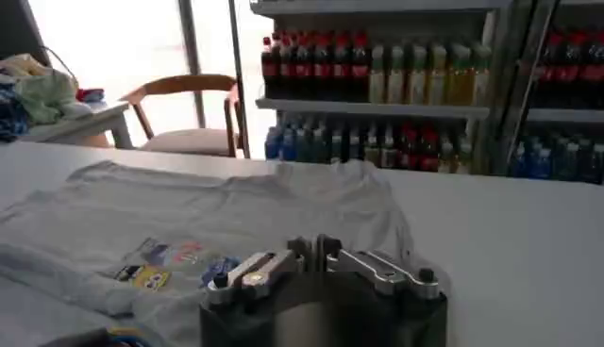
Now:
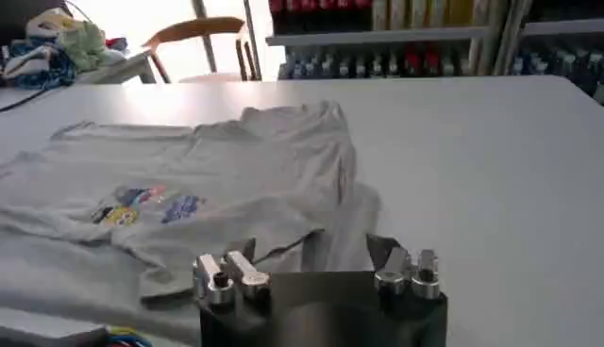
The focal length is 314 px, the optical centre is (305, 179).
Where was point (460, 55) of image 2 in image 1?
[457, 133]
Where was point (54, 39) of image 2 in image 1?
[10, 86]
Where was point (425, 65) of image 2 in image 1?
[422, 140]
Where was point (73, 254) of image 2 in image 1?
out of view
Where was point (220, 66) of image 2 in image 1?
[209, 122]
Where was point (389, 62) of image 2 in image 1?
[385, 135]
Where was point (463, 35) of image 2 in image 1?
[462, 114]
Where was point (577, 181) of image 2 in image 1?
out of view
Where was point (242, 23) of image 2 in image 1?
[234, 83]
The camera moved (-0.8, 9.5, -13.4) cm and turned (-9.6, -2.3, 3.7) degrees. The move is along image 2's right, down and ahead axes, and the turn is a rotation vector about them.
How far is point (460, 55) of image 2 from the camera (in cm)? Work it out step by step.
In image 1: (457, 133)
Lens distortion: small
Corrected for the turn = (457, 133) rotated by (9.6, 2.3, -3.7) degrees = (475, 65)
Parallax in x = 475 - 460 = 15 px
Pixels from centre = 475 - 305 = 170 px
Depth = (focal length · move right - pixels from centre · move ahead) / parallax = (314 · (-0.8) - 170 · (-13.4)) / 15 = (-251.2 - (-2278)) / 15 = 2026.8 / 15 = 135.1 cm
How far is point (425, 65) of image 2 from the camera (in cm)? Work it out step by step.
In image 1: (422, 140)
Lens distortion: small
Corrected for the turn = (422, 140) rotated by (9.6, 2.3, -3.7) degrees = (437, 75)
Parallax in x = 437 - 425 = 12 px
Pixels from centre = 437 - 305 = 132 px
Depth = (focal length · move right - pixels from centre · move ahead) / parallax = (314 · (-0.8) - 132 · (-13.4)) / 12 = (-251.2 - (-1768.8)) / 12 = 1517.6 / 12 = 126.5 cm
